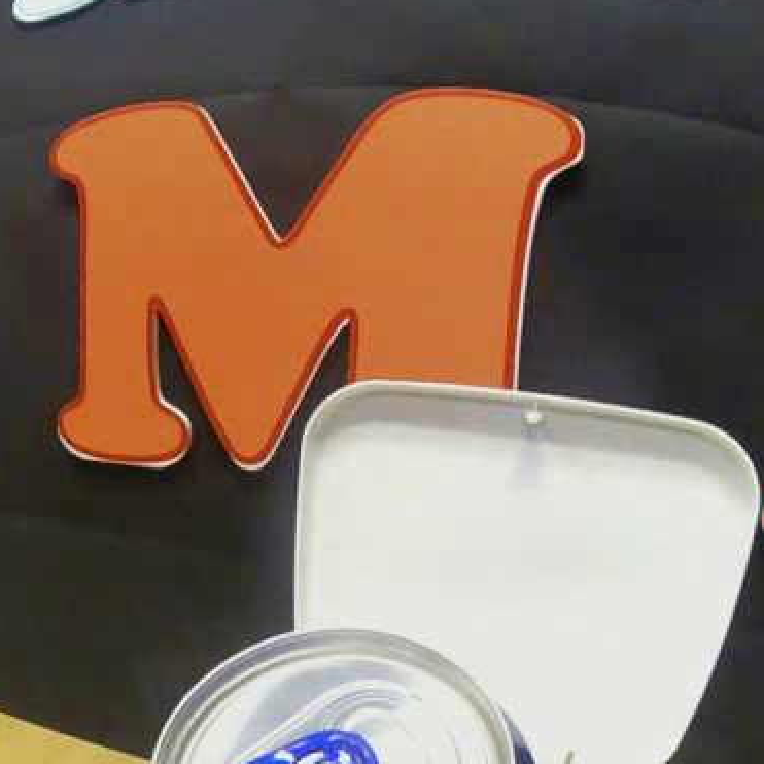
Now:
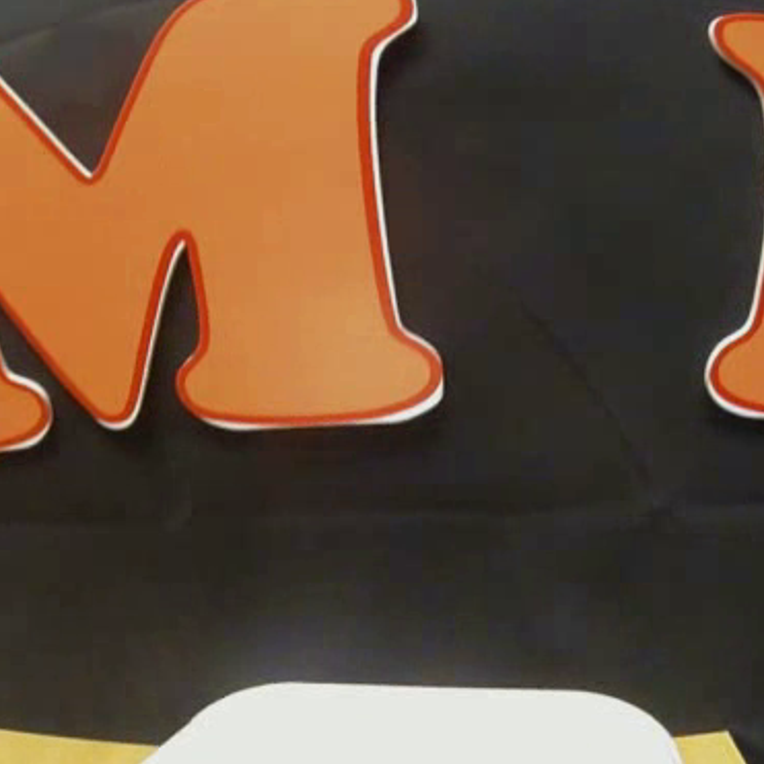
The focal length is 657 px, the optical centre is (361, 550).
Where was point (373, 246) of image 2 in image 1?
[507, 355]
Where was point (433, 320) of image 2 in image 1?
hidden
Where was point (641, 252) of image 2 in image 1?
[730, 395]
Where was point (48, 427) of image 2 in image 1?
[184, 454]
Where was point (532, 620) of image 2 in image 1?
hidden
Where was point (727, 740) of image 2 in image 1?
out of view
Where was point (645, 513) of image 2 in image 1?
hidden
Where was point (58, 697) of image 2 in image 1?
[104, 704]
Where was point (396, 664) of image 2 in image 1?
hidden
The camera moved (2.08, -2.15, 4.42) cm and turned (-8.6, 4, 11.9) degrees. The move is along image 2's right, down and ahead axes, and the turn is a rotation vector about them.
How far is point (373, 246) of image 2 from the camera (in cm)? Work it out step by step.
Match in image 1: (507, 355)
Lens distortion: too large to triangulate
Depth ≈ 28.4 cm
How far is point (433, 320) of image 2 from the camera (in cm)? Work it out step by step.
Match in image 1: hidden, so can't triangulate
Depth ≈ 31.0 cm
